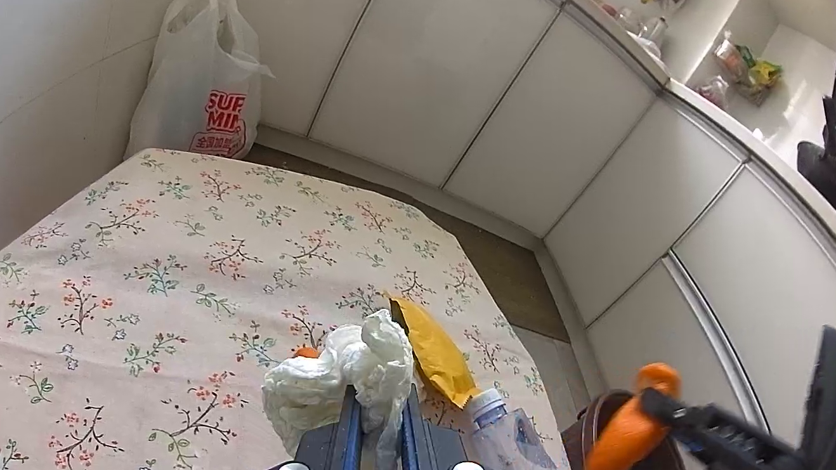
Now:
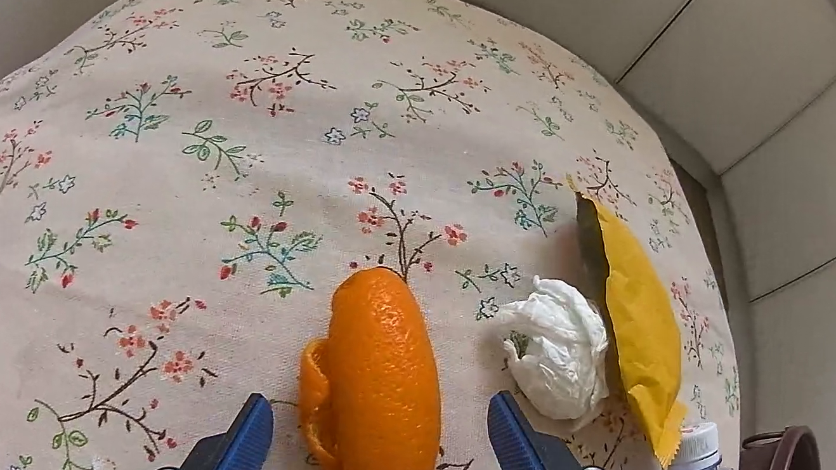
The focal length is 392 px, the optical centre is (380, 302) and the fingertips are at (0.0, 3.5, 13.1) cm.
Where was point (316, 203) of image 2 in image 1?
[270, 324]
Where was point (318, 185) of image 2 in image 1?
[268, 315]
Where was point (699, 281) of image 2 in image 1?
[489, 325]
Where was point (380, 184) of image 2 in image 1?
[295, 311]
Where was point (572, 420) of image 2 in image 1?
[411, 403]
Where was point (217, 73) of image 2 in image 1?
[197, 255]
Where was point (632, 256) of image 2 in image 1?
[422, 322]
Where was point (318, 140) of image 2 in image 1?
[261, 292]
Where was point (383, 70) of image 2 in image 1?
[283, 246]
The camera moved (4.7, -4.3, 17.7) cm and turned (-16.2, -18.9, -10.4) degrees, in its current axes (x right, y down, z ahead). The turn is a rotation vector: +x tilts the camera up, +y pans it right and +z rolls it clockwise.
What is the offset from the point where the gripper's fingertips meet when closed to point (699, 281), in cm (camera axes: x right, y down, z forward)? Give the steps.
Match in image 1: (489, 325)
Lens distortion: too large to triangulate
Depth by eye ≈ 21.3 cm
Right of the camera ≈ 23.1 cm
Down from the camera ≈ -1.6 cm
Offset = (right, down, depth) - fingertips = (23.1, -1.6, 21.3) - (0.0, 3.5, 13.1) = (23.1, -5.1, 8.2) cm
Is that point where the fingertips would close? no
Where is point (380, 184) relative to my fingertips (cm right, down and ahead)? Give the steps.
Match in image 1: (295, 311)
Lens distortion: small
Corrected for the turn = (295, 311) rotated by (16.2, 18.9, 10.4) degrees = (435, 194)
Parallax in x = 435 - 380 = 55 px
Pixels from centre = 435 - 380 = 55 px
Depth = (focal length × move right - pixels from centre × move ahead) / parallax = (392 × 4.7 - 55 × 17.7) / 55 = (1842.4 - 973.5) / 55 = 868.9 / 55 = 15.8 cm
Right of the camera ≈ 0.0 cm
Down from the camera ≈ -4.9 cm
Offset = (right, down, depth) - fingertips = (0.0, -4.9, 15.8) - (0.0, 3.5, 13.1) = (0.0, -8.4, 2.7) cm
Is that point where the fingertips would close? no
